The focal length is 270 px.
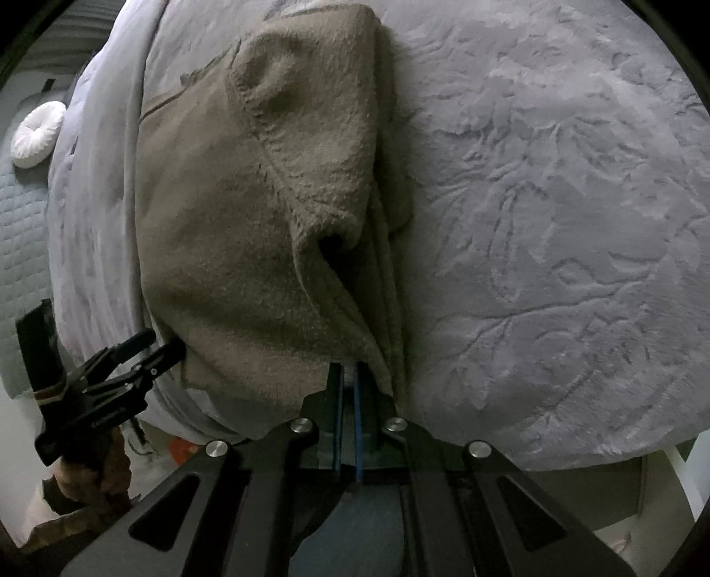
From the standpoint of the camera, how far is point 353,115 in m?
0.103

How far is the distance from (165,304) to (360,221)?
0.162 metres

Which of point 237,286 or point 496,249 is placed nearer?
point 496,249

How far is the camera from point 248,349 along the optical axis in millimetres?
155

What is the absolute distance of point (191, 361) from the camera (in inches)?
7.36

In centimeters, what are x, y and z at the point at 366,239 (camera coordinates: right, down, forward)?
(0.8, -2.9, 11.9)

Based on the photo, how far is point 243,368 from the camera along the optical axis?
0.511ft

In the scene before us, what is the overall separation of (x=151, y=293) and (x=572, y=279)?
26.8 centimetres

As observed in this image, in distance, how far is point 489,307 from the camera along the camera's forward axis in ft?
0.374

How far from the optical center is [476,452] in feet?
0.215

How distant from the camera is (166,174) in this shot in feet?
0.506

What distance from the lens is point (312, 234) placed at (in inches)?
4.00

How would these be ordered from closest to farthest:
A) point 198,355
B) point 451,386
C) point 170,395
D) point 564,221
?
point 564,221 < point 451,386 < point 198,355 < point 170,395

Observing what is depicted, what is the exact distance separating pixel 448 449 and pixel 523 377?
6.8cm

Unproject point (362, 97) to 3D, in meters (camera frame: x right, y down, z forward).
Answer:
(0.006, -0.097, 0.101)

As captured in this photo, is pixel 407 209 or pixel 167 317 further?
pixel 167 317

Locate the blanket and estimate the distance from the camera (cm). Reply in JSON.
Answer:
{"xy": [554, 221], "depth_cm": 9.3}

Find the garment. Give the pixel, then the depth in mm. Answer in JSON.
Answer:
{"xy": [249, 231], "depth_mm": 130}

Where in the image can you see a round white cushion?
[37,132]

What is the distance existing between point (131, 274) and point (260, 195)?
254 mm
